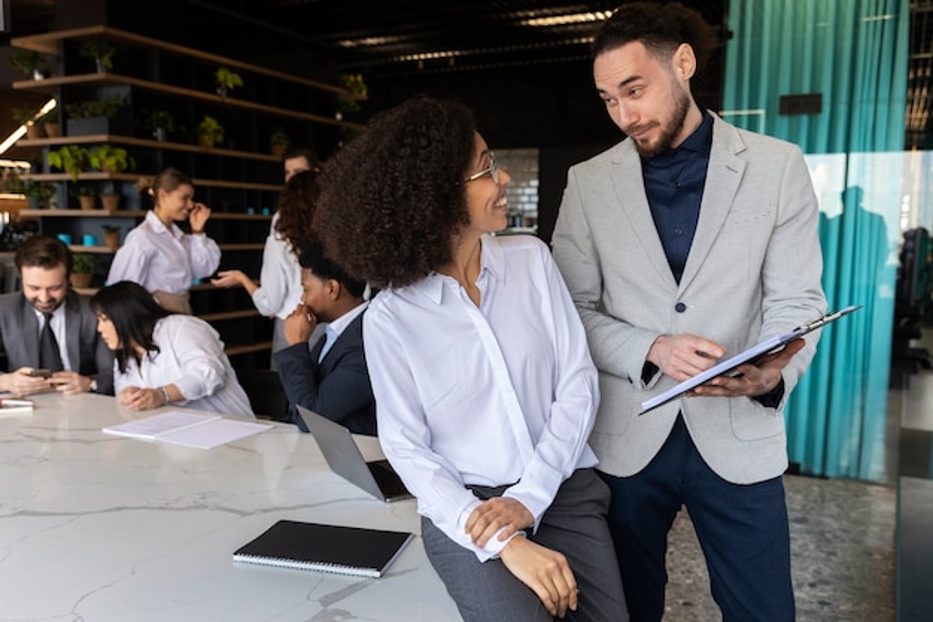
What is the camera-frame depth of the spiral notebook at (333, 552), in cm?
145.5
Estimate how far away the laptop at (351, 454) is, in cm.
182.4
